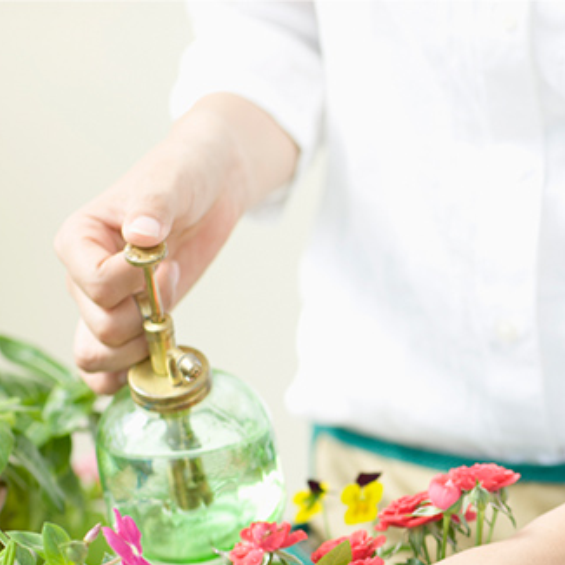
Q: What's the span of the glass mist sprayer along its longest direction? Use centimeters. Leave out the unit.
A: 16.2
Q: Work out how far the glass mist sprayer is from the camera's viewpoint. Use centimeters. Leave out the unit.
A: 78.1
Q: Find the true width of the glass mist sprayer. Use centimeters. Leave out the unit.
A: 8.7
